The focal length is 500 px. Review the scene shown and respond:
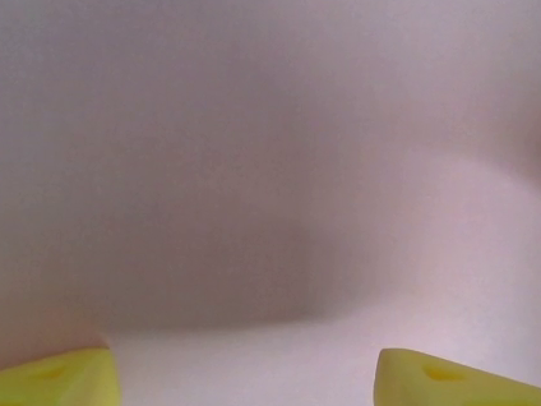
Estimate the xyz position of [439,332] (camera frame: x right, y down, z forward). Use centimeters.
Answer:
(4.0, 3.1, 12.4)

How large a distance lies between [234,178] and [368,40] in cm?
3.4

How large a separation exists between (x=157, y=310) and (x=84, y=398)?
2.0cm

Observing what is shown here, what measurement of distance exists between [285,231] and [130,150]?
3.4cm

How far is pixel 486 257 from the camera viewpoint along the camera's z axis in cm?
12.1

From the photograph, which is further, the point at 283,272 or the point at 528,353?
the point at 528,353

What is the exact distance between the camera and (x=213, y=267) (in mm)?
94

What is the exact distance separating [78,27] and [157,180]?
2.7cm

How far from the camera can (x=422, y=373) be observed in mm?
80

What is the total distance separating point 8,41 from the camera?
6.8 centimetres

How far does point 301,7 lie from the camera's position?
0.082 metres

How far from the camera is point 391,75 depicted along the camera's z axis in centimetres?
9.4

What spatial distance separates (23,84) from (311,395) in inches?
3.47

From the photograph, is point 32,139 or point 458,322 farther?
point 458,322

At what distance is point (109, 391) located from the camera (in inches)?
3.61

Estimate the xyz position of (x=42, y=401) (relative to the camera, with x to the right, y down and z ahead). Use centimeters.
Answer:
(-3.1, 2.7, 6.8)

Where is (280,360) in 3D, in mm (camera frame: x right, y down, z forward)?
(2, 34, 108)

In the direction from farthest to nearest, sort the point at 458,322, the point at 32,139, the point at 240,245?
1. the point at 458,322
2. the point at 240,245
3. the point at 32,139

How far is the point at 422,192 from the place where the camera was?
0.106 m

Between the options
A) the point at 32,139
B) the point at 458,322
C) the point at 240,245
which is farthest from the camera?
the point at 458,322

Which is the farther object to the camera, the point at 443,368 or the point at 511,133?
the point at 511,133

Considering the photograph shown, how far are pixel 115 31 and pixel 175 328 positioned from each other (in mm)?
55

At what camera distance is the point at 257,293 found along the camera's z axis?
0.327 feet
